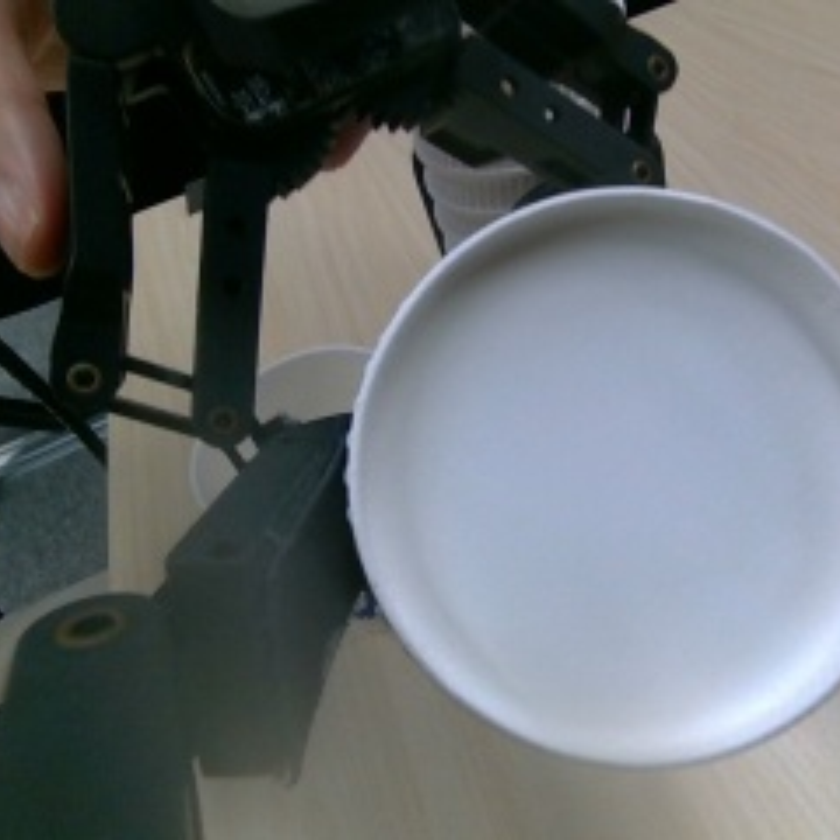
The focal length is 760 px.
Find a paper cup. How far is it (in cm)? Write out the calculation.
Pixel: (638, 453)
Edges: (567, 751), (704, 201)
Span in the image = √((704 − 567)² + (751 − 201)²) = 567 px
True span ≈ 5.7 cm
Depth = focal length × true span / span in the image = 760 × 5.7 / 567 = 7.6 cm
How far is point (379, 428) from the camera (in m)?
0.080
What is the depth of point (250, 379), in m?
0.133
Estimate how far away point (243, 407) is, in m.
0.133
